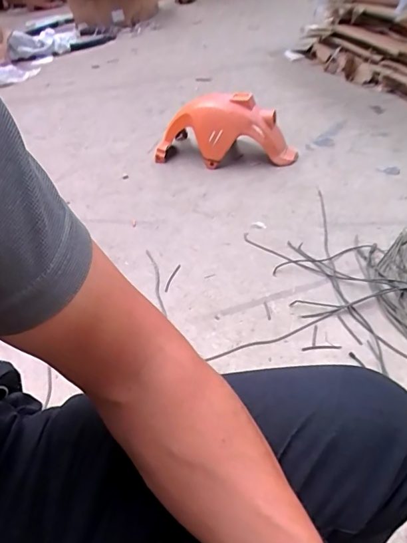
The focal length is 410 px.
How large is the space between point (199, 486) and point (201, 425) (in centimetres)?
3.5

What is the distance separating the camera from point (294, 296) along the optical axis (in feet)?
2.884

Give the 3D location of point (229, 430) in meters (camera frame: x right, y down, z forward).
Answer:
(0.016, 0.100, 0.260)

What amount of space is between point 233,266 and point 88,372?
2.344 feet

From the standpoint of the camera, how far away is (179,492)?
25.6 centimetres

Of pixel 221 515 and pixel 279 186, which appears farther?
pixel 279 186

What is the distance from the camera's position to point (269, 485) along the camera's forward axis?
0.256 metres

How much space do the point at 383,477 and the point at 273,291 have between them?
0.625 meters

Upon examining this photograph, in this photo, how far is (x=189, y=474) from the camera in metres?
0.253

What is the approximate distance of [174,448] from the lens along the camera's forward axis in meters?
0.254

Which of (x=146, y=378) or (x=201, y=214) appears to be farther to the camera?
(x=201, y=214)

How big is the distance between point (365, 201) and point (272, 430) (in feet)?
3.280

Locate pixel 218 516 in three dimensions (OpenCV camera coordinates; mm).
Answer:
(9, 147, 247)

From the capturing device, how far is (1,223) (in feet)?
0.642

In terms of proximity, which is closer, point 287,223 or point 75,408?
point 75,408

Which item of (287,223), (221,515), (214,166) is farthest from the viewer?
(214,166)

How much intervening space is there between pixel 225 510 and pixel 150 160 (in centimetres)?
132.4

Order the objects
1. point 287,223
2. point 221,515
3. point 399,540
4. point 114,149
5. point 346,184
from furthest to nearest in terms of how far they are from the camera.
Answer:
point 114,149 → point 346,184 → point 287,223 → point 399,540 → point 221,515

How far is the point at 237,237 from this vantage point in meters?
1.053

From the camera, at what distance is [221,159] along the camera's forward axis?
135.8 centimetres

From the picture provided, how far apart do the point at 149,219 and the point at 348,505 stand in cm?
95.7

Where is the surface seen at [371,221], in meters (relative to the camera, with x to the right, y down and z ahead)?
(0.421, -0.126, 1.033)

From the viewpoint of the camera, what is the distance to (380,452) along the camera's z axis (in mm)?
294
